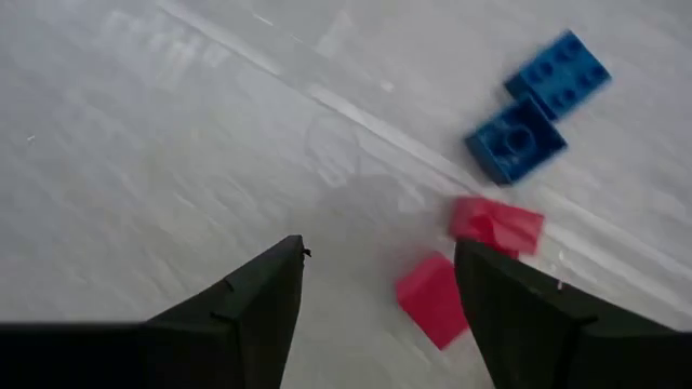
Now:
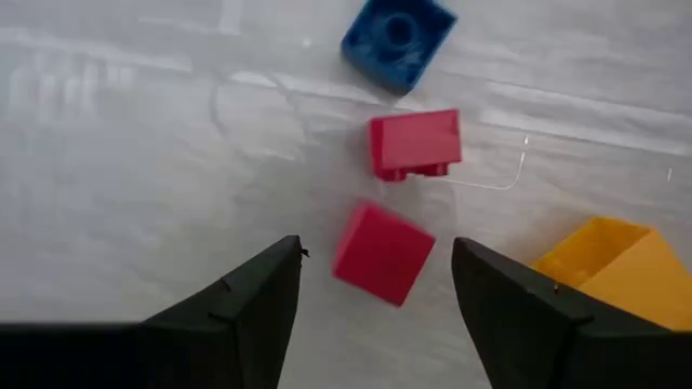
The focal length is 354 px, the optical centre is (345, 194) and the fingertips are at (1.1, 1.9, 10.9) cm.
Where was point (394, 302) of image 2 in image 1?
[437, 344]
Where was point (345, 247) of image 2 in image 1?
[415, 285]
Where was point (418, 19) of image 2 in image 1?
[536, 136]
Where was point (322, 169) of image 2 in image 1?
[409, 217]
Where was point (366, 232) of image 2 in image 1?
[435, 281]
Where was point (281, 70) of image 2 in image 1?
[399, 127]
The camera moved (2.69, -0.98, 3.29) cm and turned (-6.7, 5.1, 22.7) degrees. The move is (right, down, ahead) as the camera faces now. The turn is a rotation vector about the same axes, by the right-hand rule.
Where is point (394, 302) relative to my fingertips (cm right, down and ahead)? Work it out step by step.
In image 1: (437, 344)
Lens distortion: small
With the camera's turn undone = (437, 344) rotated by (6.7, -5.1, -22.7) degrees = (442, 258)
Shift in x = 442 - 394 = 48 px
Pixels from centre = 442 - 345 = 97 px
Depth = (focal length · move right - pixels from centre · move ahead) / shift = (354 · 2.69 - 97 · 3.29) / 48 = (952.26 - 319.13) / 48 = 633.13 / 48 = 13.2 cm
Right of the camera = (x - centre x) · depth / focal length = (394 - 345) · 13.2 / 354 = 1.8 cm
Down from the camera = (y - centre y) · depth / focal length = (302 - 194) · 13.2 / 354 = 4.0 cm
From the fingertips = (right, down, depth) - fingertips = (1.8, 4.0, 13.2) - (1.1, 1.9, 10.9) = (0.7, 2.1, 2.3) cm
Between the fingers? no
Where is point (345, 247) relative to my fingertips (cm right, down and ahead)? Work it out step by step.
In image 1: (415, 285)
Lens distortion: small
With the camera's turn undone = (415, 285) rotated by (6.7, -5.1, -22.7) degrees = (403, 215)
Shift in x = 403 - 345 = 58 px
Pixels from centre = 403 - 345 = 58 px
Depth = (focal length · move right - pixels from centre · move ahead) / shift = (354 · 2.69 - 58 · 3.29) / 58 = (952.26 - 190.82) / 58 = 761.44 / 58 = 13.1 cm
Right of the camera = (x - centre x) · depth / focal length = (345 - 345) · 13.1 / 354 = 0.0 cm
Down from the camera = (y - centre y) · depth / focal length = (247 - 194) · 13.1 / 354 = 2.0 cm
From the fingertips = (right, down, depth) - fingertips = (0.0, 2.0, 13.1) - (1.1, 1.9, 10.9) = (-1.1, 0.1, 2.2) cm
Between the fingers? no
